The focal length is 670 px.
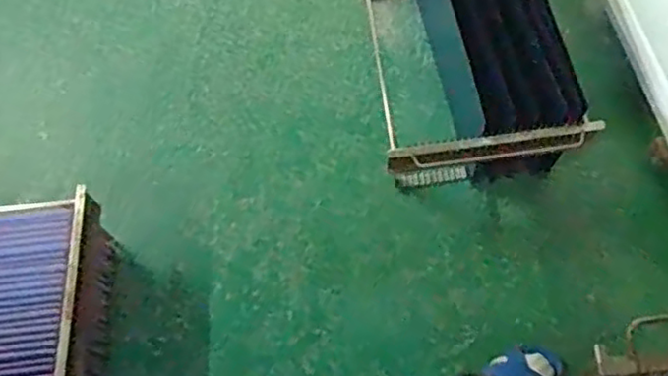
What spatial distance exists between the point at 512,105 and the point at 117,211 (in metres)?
0.951

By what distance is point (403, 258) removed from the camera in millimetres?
1524

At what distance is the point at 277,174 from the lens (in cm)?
161.0

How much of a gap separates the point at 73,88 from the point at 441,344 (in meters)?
1.136

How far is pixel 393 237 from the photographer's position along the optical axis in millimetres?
1544

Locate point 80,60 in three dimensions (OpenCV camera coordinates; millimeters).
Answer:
(-679, -347, 1824)

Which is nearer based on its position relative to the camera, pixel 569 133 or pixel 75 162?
pixel 569 133

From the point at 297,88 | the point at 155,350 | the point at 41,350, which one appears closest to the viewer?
the point at 41,350

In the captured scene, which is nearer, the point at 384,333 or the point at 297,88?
the point at 384,333

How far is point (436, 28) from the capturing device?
1733 millimetres

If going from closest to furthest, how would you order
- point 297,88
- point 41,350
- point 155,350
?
point 41,350, point 155,350, point 297,88

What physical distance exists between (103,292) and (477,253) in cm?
79.1

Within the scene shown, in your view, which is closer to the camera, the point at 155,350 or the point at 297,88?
the point at 155,350

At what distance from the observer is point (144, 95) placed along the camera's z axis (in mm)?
1750

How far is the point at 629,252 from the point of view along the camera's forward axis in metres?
1.543

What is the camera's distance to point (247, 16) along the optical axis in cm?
183.3

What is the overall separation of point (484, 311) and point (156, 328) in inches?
27.43

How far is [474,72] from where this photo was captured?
1.414m

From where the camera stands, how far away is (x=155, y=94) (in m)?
1.746

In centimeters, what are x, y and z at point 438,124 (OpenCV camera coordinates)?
(26.3, -16.1, 167.0)

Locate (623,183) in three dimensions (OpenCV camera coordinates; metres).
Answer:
(0.691, -0.012, 1.583)

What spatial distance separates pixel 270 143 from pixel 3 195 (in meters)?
0.653

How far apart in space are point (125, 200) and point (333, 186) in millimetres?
502
